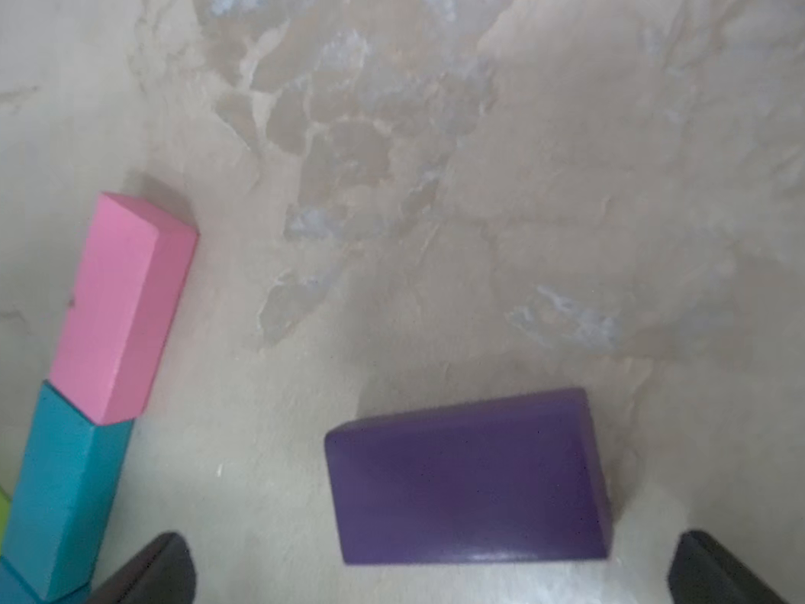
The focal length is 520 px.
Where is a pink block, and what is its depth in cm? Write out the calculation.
Pixel: (137, 244)
Edge pixels: (72, 297), (169, 327)
Span in the image = sqrt((169 - 72)^2 + (327 - 297)^2) = 102 px
Real span ≈ 3.1 cm
Depth = focal length * real span / span in the image = 520 * 3.1 / 102 = 15.8 cm
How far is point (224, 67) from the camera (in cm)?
15.8
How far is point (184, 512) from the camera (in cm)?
16.2
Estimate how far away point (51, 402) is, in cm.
16.5
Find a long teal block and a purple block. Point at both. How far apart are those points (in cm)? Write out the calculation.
Long teal block: at (76, 450), depth ≈ 16.0 cm
Purple block: at (463, 482), depth ≈ 11.0 cm
Gap in the image plane ≈ 11.8 cm
Depth gap = 16.0 - 11.0 = 5.0 cm
Total distance = sqrt(gap in the image plane^2 + depth gap^2) = sqrt(11.8^2 + 5.0^2) = 12.8 cm
